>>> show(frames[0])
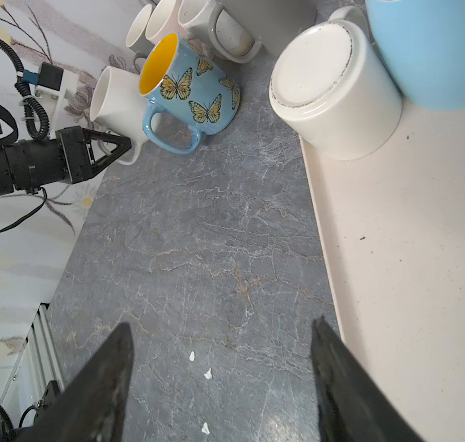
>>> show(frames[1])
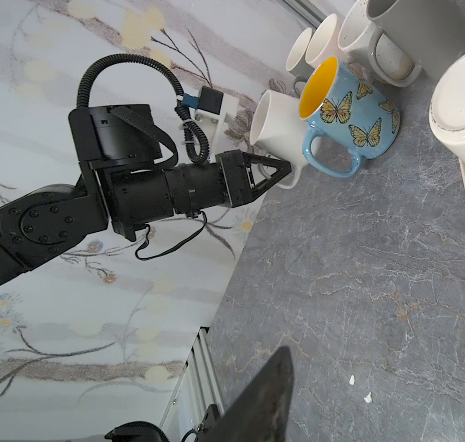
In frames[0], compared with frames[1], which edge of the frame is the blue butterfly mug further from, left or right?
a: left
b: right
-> b
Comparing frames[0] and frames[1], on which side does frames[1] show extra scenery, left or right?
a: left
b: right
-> a
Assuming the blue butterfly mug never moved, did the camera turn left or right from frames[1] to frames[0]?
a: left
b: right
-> b
